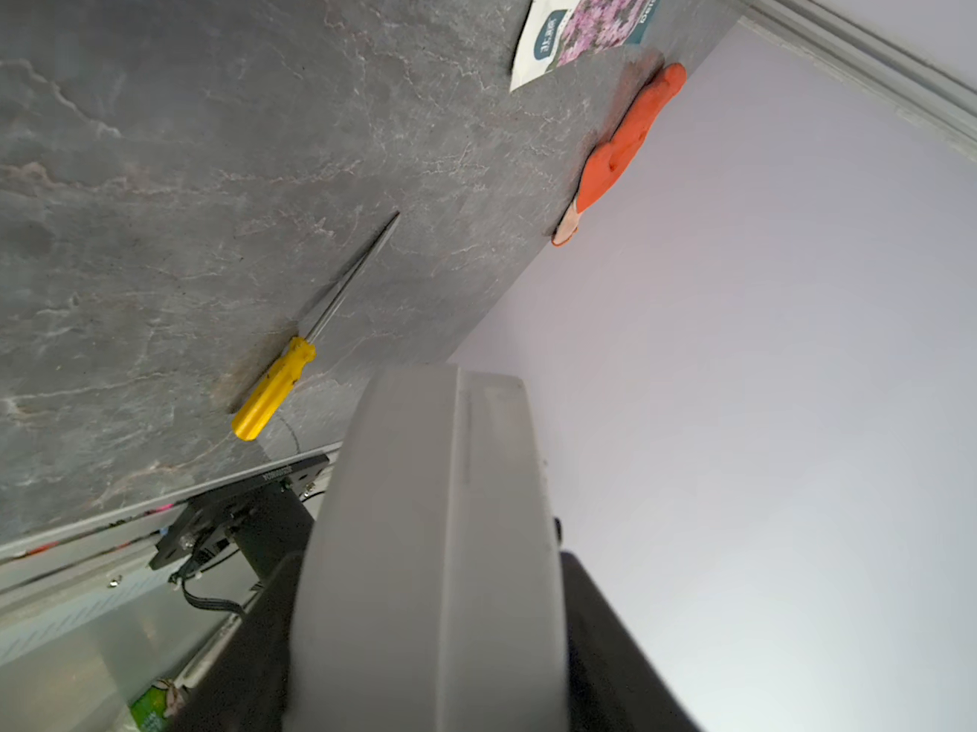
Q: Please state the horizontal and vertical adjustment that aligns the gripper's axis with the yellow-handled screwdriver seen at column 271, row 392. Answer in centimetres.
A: Go 8.8 cm to the left and 9.7 cm down.
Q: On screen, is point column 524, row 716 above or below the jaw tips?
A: In the image, point column 524, row 716 is below the jaw tips.
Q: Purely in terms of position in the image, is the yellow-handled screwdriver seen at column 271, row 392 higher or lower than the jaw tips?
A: The yellow-handled screwdriver seen at column 271, row 392 is higher in the image.
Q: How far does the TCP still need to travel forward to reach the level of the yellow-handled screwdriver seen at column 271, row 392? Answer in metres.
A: The yellow-handled screwdriver seen at column 271, row 392 is 0.182 m ahead.
